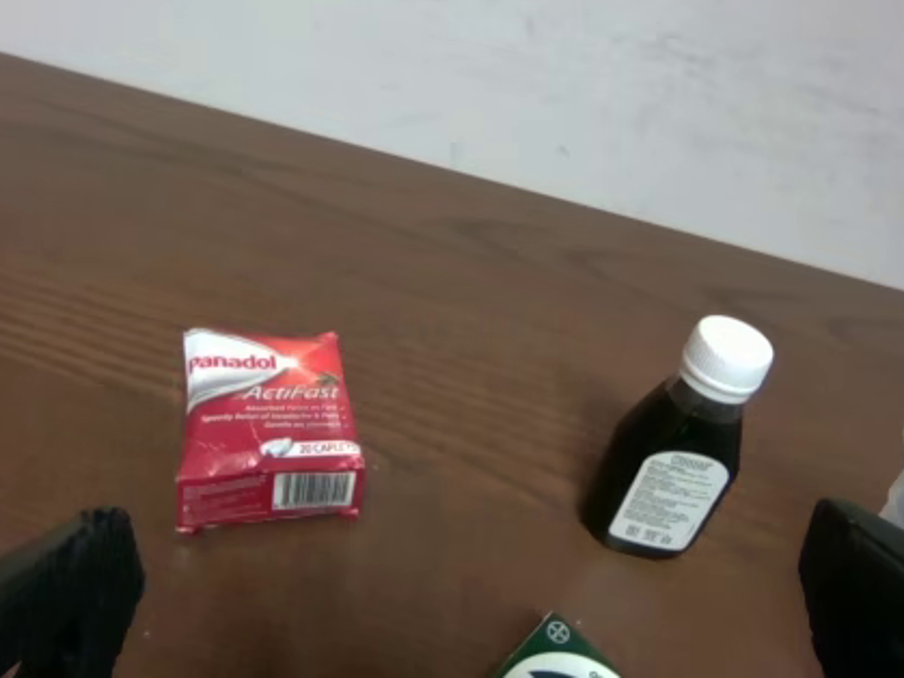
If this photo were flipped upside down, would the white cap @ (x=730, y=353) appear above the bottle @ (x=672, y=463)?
no
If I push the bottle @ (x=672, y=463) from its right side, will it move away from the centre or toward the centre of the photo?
toward the centre
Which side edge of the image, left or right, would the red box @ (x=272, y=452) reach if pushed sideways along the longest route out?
right
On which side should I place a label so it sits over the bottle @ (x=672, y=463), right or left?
right
